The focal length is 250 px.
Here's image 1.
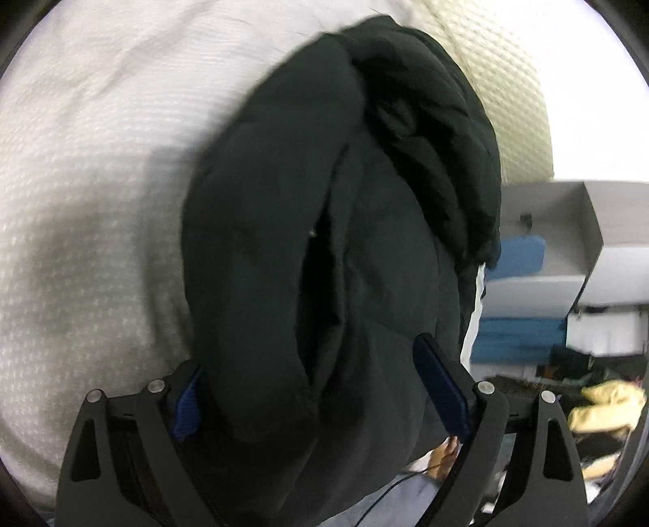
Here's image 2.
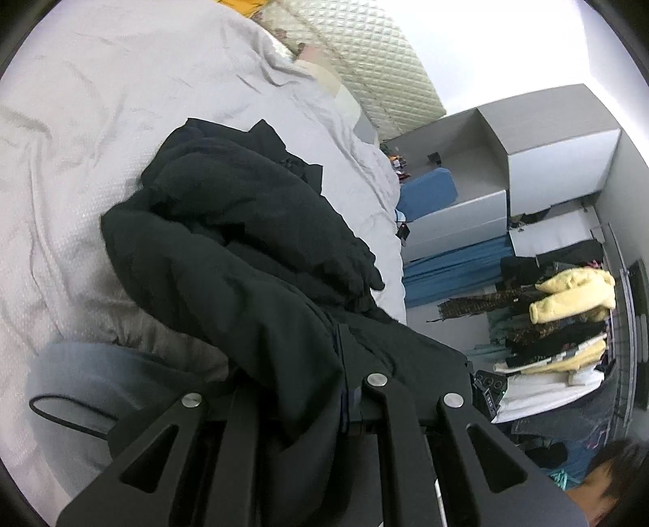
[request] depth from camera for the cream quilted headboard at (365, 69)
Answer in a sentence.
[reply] From the viewpoint of this photo, the cream quilted headboard at (365, 69) is 95.3 cm away.
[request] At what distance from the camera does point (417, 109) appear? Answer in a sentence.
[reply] Seen from the camera, point (417, 109) lies at a depth of 116.5 cm.
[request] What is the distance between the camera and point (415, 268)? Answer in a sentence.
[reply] The depth of point (415, 268) is 221.3 cm.
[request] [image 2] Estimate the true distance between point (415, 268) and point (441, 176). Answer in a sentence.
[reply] Going straight from point (415, 268) to point (441, 176) covers 117.7 cm.
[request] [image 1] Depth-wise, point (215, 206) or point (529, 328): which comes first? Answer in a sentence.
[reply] In the comparison between point (215, 206) and point (529, 328), the closer to the camera is point (215, 206).
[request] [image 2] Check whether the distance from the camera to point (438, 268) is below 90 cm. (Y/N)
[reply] N
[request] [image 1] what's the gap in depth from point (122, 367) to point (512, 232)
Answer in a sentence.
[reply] The front-to-back separation from point (122, 367) back to point (512, 232) is 120.3 cm.
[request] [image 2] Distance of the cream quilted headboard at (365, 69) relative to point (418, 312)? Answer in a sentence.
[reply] Measured point to point, point (418, 312) and the cream quilted headboard at (365, 69) are 197.4 cm apart.
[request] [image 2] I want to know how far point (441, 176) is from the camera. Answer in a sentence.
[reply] Point (441, 176) lies at roughly 117.5 cm from the camera.
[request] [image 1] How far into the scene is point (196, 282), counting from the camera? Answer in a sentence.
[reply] In camera coordinates, point (196, 282) has a depth of 9.4 cm.
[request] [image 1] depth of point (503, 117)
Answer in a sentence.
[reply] Point (503, 117) sits 75.4 cm from the camera.
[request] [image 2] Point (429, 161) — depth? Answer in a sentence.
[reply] Point (429, 161) lies at roughly 159.1 cm from the camera.
